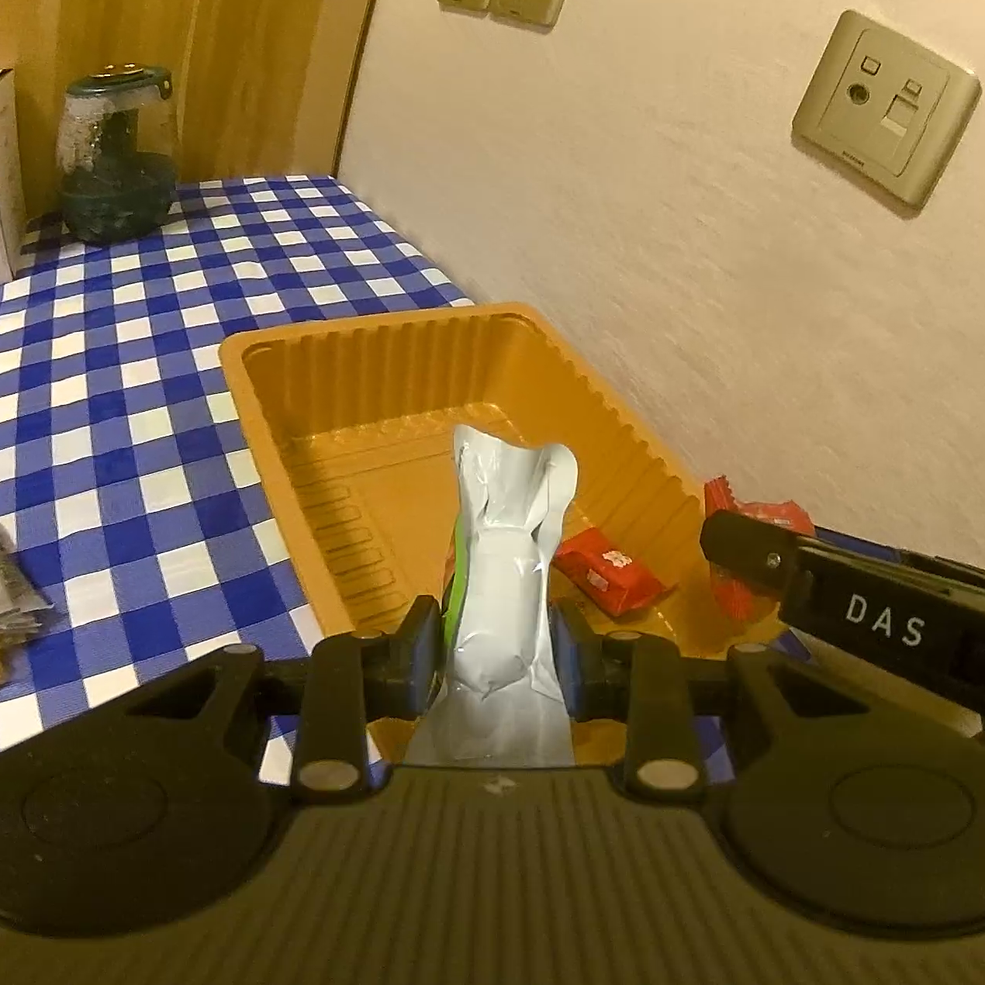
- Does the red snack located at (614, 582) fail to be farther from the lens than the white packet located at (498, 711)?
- no
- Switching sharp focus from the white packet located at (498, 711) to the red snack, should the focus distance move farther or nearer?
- farther
